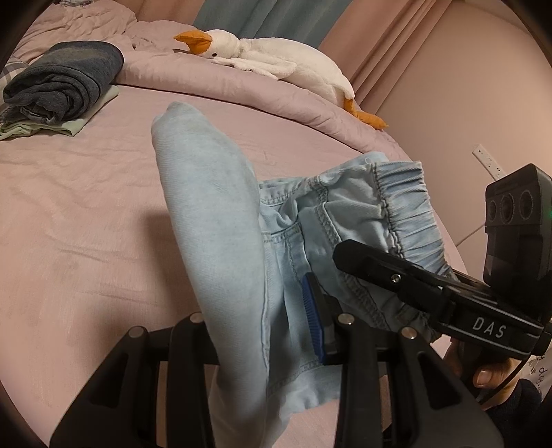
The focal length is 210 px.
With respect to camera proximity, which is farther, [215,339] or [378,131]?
[378,131]

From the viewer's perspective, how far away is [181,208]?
0.07 meters

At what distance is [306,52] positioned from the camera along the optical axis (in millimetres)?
558

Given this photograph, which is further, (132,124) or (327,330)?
(132,124)

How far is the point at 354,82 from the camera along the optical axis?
1.20m

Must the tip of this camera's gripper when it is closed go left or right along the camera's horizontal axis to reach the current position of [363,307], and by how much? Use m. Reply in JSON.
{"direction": "right", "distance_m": 0.056}

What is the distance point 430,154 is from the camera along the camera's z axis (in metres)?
1.03

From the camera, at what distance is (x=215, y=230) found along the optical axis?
79 millimetres

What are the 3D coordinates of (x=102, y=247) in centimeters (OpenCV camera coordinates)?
(-15.3, 1.9, 14.0)

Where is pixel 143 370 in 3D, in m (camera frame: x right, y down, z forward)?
(-0.045, 0.049, 0.049)

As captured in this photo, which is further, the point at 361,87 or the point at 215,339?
the point at 361,87

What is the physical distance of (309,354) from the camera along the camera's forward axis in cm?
10.9

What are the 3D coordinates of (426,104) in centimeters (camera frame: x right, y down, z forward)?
(102.1, -83.0, 100.4)

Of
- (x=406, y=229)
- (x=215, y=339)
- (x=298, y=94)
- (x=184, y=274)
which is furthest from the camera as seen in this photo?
(x=298, y=94)

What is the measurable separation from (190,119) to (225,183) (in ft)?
0.13

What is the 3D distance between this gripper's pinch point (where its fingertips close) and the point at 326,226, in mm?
50

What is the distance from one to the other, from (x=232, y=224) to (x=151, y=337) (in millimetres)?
60

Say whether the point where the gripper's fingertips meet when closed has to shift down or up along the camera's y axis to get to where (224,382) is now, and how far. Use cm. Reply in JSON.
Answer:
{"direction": "down", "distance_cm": 3.1}

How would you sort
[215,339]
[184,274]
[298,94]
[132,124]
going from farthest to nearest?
1. [298,94]
2. [132,124]
3. [184,274]
4. [215,339]

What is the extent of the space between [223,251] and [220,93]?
0.47m

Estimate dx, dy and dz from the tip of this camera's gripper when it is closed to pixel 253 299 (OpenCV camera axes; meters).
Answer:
(-0.009, -0.005, -0.047)

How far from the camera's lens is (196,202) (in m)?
0.08

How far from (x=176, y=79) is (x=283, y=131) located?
278 mm

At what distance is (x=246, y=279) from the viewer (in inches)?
3.28

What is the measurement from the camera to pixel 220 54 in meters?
0.51

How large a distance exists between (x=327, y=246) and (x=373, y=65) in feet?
5.28

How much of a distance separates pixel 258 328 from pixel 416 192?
0.12 metres
